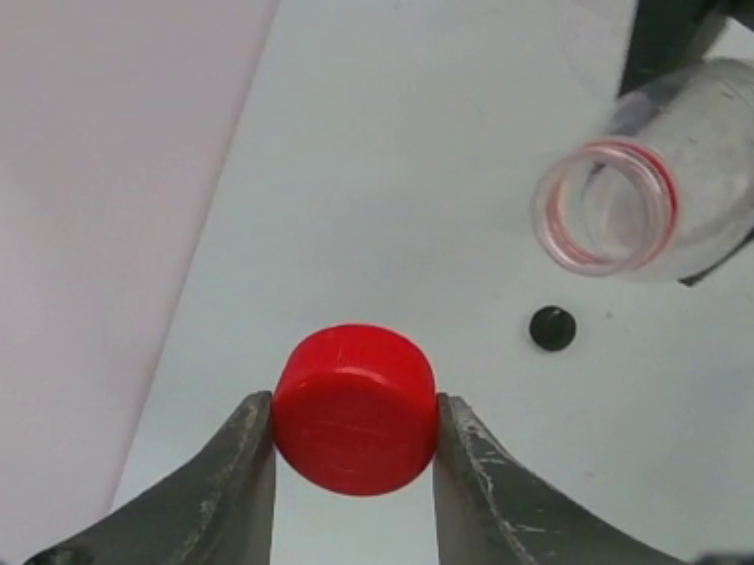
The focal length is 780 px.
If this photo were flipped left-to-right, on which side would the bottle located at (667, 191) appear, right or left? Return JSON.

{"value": "left"}

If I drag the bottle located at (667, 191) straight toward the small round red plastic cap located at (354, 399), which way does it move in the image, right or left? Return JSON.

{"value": "left"}

